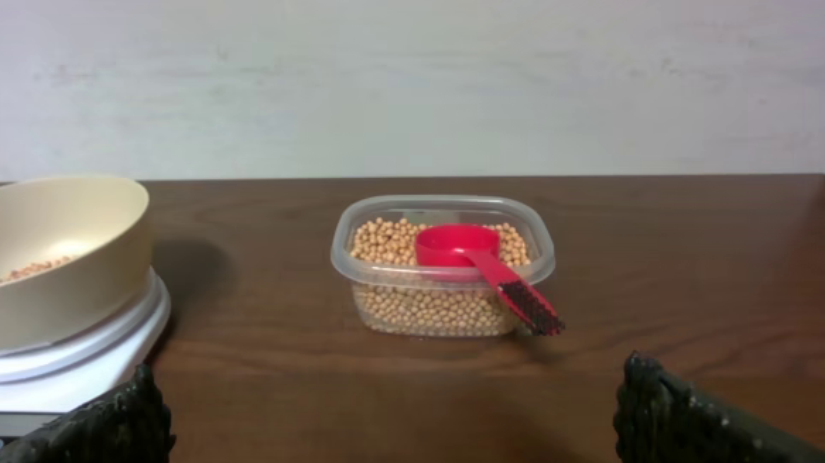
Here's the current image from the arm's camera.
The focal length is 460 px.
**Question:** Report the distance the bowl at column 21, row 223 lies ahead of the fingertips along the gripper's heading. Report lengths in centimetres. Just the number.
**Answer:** 26.8

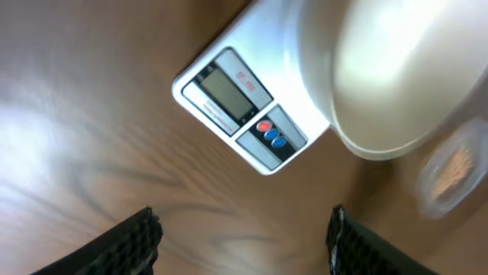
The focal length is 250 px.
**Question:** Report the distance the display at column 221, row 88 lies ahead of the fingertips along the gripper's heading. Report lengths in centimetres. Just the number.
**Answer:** 13.5

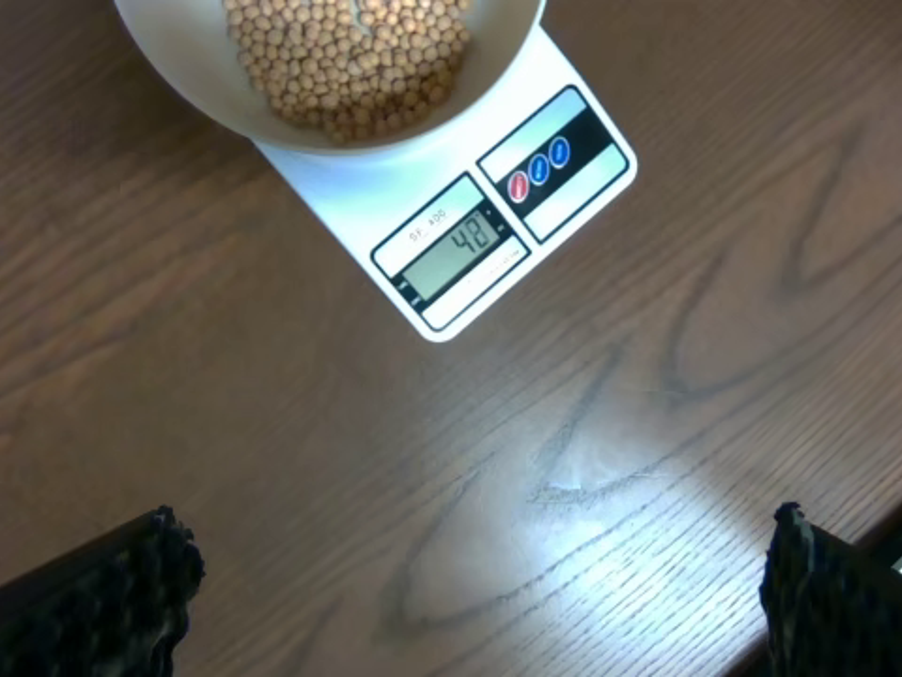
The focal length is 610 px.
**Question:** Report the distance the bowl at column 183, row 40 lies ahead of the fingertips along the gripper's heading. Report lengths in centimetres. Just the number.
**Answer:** 20.4

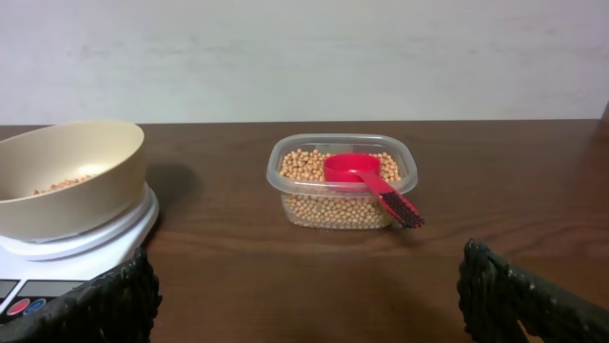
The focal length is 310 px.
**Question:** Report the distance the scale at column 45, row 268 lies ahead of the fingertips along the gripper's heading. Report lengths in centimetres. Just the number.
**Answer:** 14.8

